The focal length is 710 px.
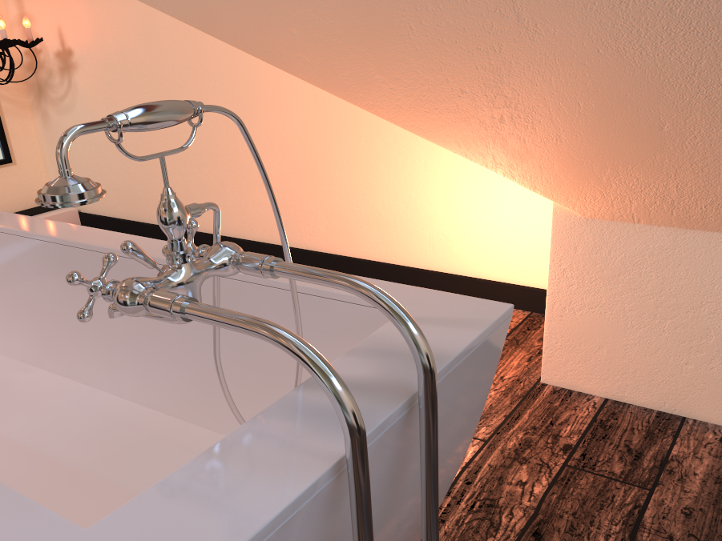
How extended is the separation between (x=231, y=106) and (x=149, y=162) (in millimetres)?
691

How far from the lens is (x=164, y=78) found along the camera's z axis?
340 centimetres

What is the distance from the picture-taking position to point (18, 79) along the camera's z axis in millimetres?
3956

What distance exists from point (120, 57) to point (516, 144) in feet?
8.03

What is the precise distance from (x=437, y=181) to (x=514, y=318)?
0.61m

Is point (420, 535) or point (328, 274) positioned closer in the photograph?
point (328, 274)

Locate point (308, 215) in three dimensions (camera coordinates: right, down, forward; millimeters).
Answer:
(-235, -247, 3205)

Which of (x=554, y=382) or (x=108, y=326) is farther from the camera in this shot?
(x=554, y=382)

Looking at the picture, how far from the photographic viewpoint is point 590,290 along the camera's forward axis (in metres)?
2.02

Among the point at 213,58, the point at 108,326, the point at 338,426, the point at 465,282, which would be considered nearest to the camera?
the point at 338,426

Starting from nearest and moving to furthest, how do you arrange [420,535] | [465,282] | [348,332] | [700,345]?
[348,332]
[420,535]
[700,345]
[465,282]

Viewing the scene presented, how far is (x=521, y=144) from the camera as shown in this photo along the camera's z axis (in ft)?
5.86

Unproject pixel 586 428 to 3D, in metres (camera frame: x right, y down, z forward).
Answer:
(0.63, 0.44, 1.98)

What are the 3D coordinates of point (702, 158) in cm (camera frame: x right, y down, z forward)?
(75, -25, 158)

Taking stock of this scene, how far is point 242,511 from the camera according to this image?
693 millimetres

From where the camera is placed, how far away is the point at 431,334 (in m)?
1.05

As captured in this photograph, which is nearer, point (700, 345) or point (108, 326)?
point (108, 326)

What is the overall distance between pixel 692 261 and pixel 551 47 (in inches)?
28.4

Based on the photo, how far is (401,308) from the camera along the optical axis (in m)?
0.84

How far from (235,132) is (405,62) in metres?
1.71

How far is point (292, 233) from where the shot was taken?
3300 mm

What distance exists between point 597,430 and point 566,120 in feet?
2.85

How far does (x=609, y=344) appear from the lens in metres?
2.05
